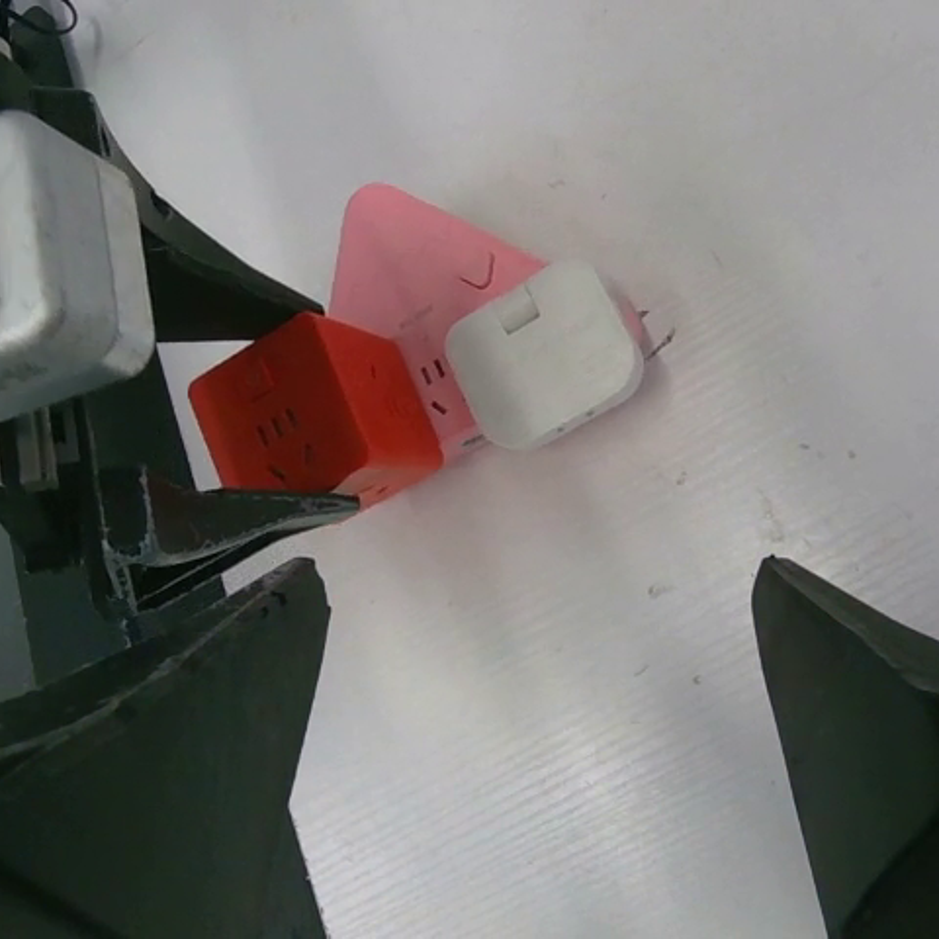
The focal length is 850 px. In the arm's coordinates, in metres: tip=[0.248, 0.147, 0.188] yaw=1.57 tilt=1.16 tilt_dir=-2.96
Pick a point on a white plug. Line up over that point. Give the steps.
White plug: at (544, 351)
Going straight down, the gripper lands at: (727, 633)
Offset right in the picture ≈ -0.048 m
Offset up in the picture ≈ 0.095 m
Picture right, in the arm's axes = (cos(yaw), sin(yaw)) = (cos(1.57), sin(1.57)) = (0.001, 1.000)
Picture up, in the arm's axes = (-sin(yaw), cos(yaw)) = (-1.000, 0.001)
Move = offset right * picture right + offset up * picture up = -0.048 * (0.001, 1.000) + 0.095 * (-1.000, 0.001) = (-0.095, -0.048) m
Target = tip + move = (0.248, 0.147) + (-0.095, -0.048) = (0.153, 0.099) m
Distance to move = sqrt((-0.095)^2 + (-0.048)^2) = 0.106 m
Lined up before the move (within 0.02 m)? 0.106 >= 0.02, so no
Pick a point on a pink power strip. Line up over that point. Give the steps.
Pink power strip: at (423, 265)
Going straight down, the gripper lands at: (727, 633)
Offset right in the picture ≈ -0.102 m
Offset up in the picture ≈ 0.142 m
Picture right, in the arm's axes = (cos(yaw), sin(yaw)) = (cos(1.57), sin(1.57)) = (0.001, 1.000)
Picture up, in the arm's axes = (-sin(yaw), cos(yaw)) = (-1.000, 0.001)
Move = offset right * picture right + offset up * picture up = -0.102 * (0.001, 1.000) + 0.142 * (-1.000, 0.001) = (-0.142, -0.102) m
Target = tip + move = (0.248, 0.147) + (-0.142, -0.102) = (0.106, 0.045) m
Distance to move = sqrt((-0.142)^2 + (-0.102)^2) = 0.175 m
Lined up before the move (within 0.02 m)? 0.175 >= 0.02, so no
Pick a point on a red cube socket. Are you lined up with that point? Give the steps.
Red cube socket: at (313, 421)
Going straight down, the gripper lands at: (727, 633)
Offset right in the picture ≈ -0.108 m
Offset up in the picture ≈ 0.063 m
Picture right, in the arm's axes = (cos(yaw), sin(yaw)) = (cos(1.57), sin(1.57)) = (0.001, 1.000)
Picture up, in the arm's axes = (-sin(yaw), cos(yaw)) = (-1.000, 0.001)
Move = offset right * picture right + offset up * picture up = -0.108 * (0.001, 1.000) + 0.063 * (-1.000, 0.001) = (-0.063, -0.108) m
Target = tip + move = (0.248, 0.147) + (-0.063, -0.108) = (0.185, 0.039) m
Distance to move = sqrt((-0.063)^2 + (-0.108)^2) = 0.125 m
Lined up (within 0.02 m)? 0.125 >= 0.02, so no
